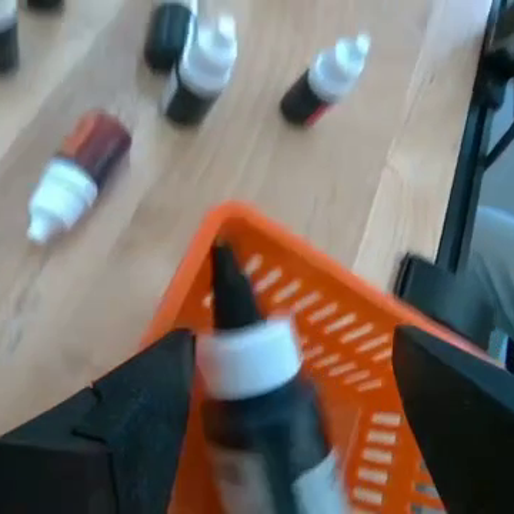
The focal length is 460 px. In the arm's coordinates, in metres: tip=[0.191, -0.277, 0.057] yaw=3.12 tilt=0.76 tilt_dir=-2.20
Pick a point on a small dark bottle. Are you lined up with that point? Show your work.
Small dark bottle: at (259, 386)
Going straight down, the gripper lands at: (268, 345)
Error right in the image ≈ -0.002 m
Error up in the image ≈ -0.010 m
Image right, in the arm's axes = (cos(yaw), sin(yaw)) = (cos(3.12), sin(3.12)) = (-1.000, 0.022)
Image up, in the arm's axes = (-sin(yaw), cos(yaw)) = (-0.022, -1.000)
Move = error right × image right + error up × image up = -0.002 × (-1.000, 0.022) + (-0.010) × (-0.022, -1.000) = (0.002, 0.010) m
Goal = tip + move = (0.191, -0.277) + (0.002, 0.010) = (0.193, -0.267) m
Distance to move = √(0.002² + 0.010²) = 0.010 m
Lined up (within 0.02 m)? 0.010 < 0.02, so yes
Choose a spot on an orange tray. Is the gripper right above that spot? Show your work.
Orange tray: at (337, 343)
Going straight down, the gripper lands at: (268, 345)
Error right in the image ≈ 0.036 m
Error up in the image ≈ 0.003 m
Image right, in the arm's axes = (cos(yaw), sin(yaw)) = (cos(3.12), sin(3.12)) = (-1.000, 0.022)
Image up, in the arm's axes = (-sin(yaw), cos(yaw)) = (-0.022, -1.000)
Move = error right × image right + error up × image up = 0.036 × (-1.000, 0.022) + 0.003 × (-0.022, -1.000) = (-0.036, -0.002) m
Goal = tip + move = (0.191, -0.277) + (-0.036, -0.002) = (0.155, -0.279) m
Distance to move = √((-0.036)² + (-0.002)²) = 0.036 m
Lined up (within 0.02 m)? 0.036 ≥ 0.02, so no
